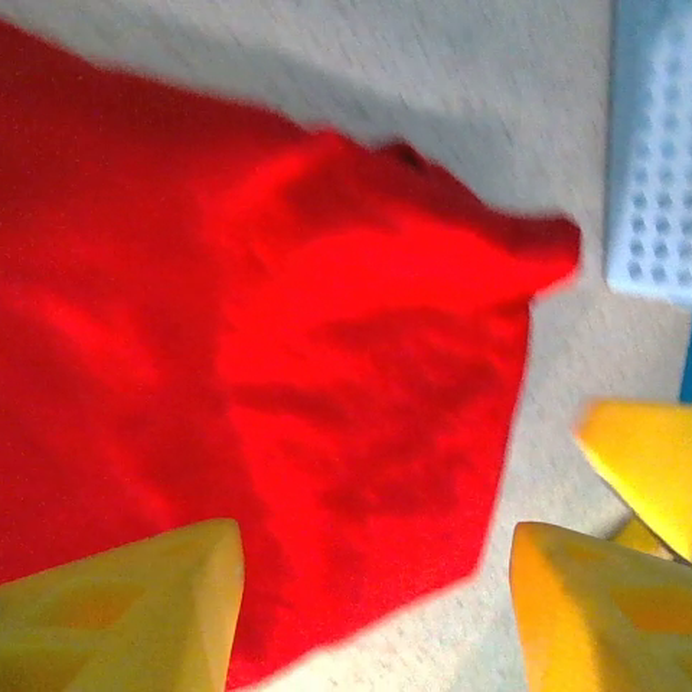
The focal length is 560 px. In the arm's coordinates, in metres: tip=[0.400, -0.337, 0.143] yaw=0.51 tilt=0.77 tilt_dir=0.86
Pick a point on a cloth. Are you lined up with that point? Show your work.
Cloth: at (196, 332)
Spot straight below the gripper: (141, 397)
Gap right in the image ≈ 0.017 m
Gap up in the image ≈ 0.019 m
Image right, in the arm's axes = (cos(yaw), sin(yaw)) = (cos(0.51), sin(0.51)) = (0.873, 0.488)
Image up, in the arm's axes = (-sin(yaw), cos(yaw)) = (-0.488, 0.873)
Move = gap right * image right + gap up * image up = 0.017 * (0.873, 0.488) + 0.019 * (-0.488, 0.873) = (0.006, 0.025) m
Target = tip + move = (0.400, -0.337) + (0.006, 0.025) = (0.406, -0.312) m
Length of the move = sqrt(0.006^2 + 0.025^2) = 0.026 m
Lined up (within 0.02 m)? 0.026 >= 0.02, so no
